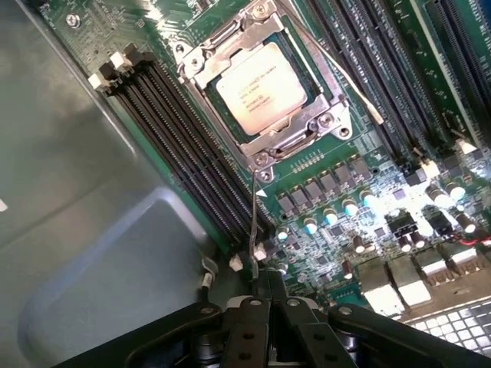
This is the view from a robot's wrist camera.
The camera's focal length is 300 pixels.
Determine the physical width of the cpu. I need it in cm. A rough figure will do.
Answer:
4 cm
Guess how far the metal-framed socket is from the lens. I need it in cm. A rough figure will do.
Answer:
18 cm
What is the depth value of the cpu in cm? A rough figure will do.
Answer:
17 cm
